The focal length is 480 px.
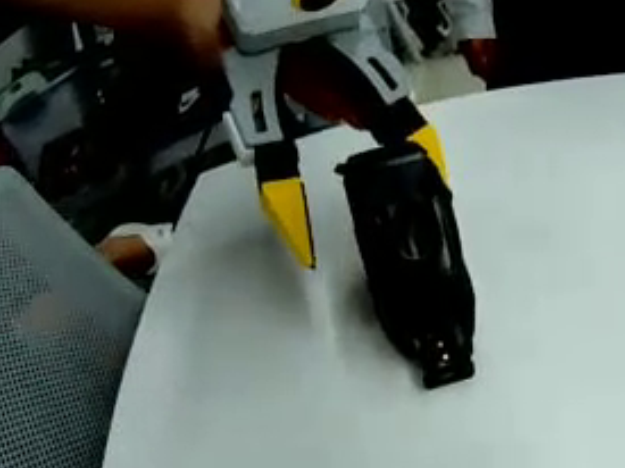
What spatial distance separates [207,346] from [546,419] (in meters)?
0.218

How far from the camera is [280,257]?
0.381 meters

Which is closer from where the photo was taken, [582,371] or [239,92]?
[582,371]

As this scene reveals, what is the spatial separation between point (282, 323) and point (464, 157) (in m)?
0.241

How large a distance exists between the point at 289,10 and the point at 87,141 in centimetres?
126.4

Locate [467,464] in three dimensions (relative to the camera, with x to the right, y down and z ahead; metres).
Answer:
(0.059, 0.096, 0.175)

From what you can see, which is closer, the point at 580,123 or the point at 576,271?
the point at 576,271

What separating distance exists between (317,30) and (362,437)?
8.93 inches

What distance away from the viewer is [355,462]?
19.8cm

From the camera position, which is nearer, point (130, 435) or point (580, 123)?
point (130, 435)

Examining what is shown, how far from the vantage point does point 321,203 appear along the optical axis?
0.441 m

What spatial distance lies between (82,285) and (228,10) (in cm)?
21.9

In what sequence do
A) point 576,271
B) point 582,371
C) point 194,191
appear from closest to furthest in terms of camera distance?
point 582,371 < point 576,271 < point 194,191

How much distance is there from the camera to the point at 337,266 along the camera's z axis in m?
0.341

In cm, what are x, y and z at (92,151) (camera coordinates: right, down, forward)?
(-67.2, -24.9, 131.7)

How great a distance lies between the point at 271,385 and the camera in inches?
10.28

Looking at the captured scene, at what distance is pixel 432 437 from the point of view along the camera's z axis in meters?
0.194

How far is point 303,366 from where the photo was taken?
0.866ft

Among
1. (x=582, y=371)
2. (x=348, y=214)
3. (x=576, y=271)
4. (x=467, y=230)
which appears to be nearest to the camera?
(x=582, y=371)

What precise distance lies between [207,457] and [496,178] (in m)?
0.307

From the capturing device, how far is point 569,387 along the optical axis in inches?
7.33

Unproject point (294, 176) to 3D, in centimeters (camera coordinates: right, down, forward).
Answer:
(-1.2, -3.5, 29.1)

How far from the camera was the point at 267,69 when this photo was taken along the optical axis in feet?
0.954
